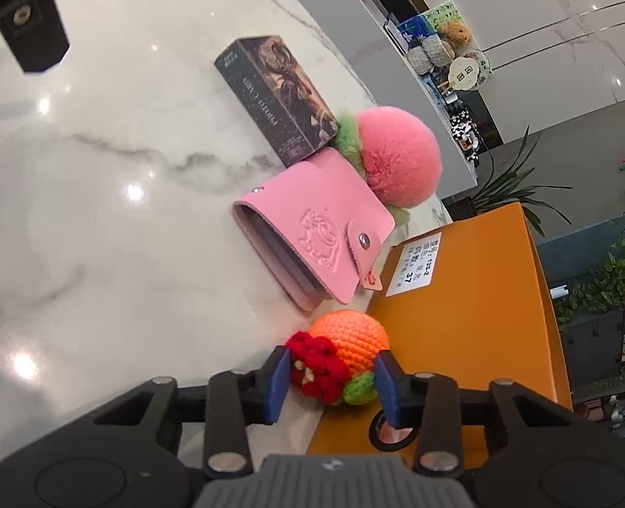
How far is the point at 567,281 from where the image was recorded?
208.9 centimetres

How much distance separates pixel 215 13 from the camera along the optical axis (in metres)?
0.218

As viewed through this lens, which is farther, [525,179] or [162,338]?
[525,179]

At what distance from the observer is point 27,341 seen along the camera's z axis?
8.7cm

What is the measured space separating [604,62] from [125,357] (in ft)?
6.483

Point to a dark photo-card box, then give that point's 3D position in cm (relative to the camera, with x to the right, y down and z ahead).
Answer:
[278,96], at (-2.1, -9.4, 20.1)

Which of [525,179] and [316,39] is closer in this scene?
[316,39]

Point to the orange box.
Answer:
(470, 313)

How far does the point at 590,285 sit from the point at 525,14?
1793 mm

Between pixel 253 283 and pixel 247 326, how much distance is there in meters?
0.022

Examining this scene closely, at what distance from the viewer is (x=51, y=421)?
0.084 meters

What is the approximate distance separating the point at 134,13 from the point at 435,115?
4.614 ft

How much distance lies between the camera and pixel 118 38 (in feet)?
0.480

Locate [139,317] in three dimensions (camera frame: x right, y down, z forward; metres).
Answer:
(-0.066, 0.023, 0.124)

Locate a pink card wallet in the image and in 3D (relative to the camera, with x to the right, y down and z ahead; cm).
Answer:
(311, 232), at (0.0, -1.1, 18.7)

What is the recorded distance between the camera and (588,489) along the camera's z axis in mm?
37

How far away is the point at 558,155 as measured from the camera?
1.554m

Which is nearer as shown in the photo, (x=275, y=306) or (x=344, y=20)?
(x=275, y=306)

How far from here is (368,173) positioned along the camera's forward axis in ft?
0.818

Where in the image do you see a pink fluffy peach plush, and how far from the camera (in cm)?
[396, 159], 23.8 cm

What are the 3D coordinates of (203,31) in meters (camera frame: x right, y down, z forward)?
(-0.076, -0.151, 0.203)
